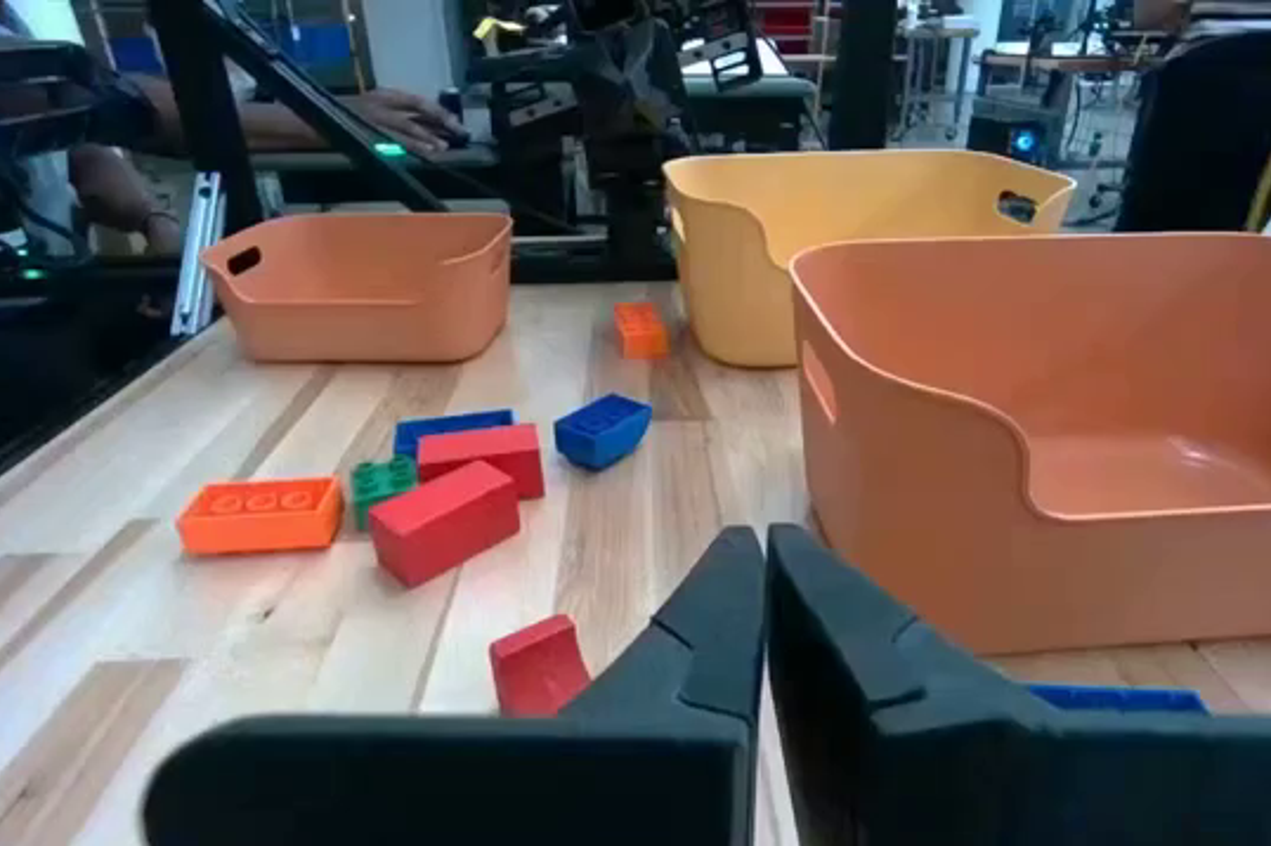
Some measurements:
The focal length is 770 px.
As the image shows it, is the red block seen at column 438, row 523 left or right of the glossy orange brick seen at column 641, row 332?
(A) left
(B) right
A
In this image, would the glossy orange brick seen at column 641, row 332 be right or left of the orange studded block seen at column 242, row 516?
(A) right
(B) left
A
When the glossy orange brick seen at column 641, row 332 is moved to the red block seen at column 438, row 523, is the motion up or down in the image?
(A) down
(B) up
A
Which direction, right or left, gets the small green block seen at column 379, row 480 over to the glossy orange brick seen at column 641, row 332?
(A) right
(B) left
A
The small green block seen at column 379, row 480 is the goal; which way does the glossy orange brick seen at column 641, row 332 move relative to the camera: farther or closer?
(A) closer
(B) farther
A
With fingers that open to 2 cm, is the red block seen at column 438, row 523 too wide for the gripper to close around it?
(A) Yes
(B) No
A
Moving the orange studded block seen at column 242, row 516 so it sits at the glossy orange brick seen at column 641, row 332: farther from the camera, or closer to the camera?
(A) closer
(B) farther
B
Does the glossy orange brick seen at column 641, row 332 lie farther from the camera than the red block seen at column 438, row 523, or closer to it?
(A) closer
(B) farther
B
